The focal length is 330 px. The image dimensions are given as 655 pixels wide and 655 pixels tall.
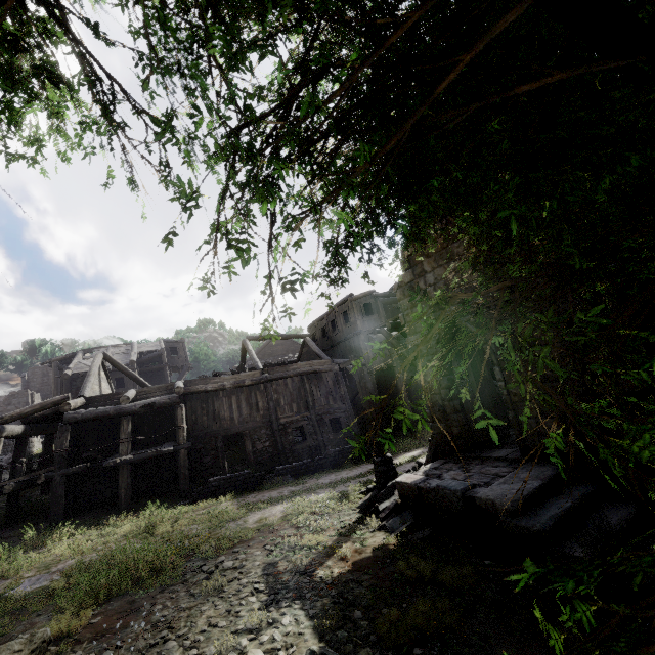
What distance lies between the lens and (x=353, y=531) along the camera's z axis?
834 cm

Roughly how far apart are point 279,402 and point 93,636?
1407cm

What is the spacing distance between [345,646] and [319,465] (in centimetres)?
1177

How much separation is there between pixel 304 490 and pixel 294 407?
7358 mm

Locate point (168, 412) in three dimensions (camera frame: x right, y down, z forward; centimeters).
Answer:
(-843, 453, 1734)

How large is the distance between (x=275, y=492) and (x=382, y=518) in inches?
231

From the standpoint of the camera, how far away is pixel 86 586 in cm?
690

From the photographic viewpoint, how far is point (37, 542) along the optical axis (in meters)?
10.5

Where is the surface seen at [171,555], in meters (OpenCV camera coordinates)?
(-3.75, 5.47, 7.87)

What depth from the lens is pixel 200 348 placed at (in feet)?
175

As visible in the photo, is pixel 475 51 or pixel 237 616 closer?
pixel 475 51

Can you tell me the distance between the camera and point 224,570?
7363mm

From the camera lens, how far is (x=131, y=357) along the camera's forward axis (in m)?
29.2

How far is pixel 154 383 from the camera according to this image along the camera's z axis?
111ft

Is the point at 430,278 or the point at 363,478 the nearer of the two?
the point at 430,278

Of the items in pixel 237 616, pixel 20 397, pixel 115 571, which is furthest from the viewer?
pixel 20 397

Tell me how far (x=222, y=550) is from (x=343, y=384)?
44.5ft

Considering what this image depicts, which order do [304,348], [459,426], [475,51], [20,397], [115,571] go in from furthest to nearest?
[20,397] > [304,348] > [459,426] > [115,571] > [475,51]

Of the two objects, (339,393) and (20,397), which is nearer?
(339,393)

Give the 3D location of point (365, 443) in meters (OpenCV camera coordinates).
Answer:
(2.61, 7.90, 22.27)

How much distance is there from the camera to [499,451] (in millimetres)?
9180

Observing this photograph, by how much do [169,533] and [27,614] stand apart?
3420 mm

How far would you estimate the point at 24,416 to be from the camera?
13.7m
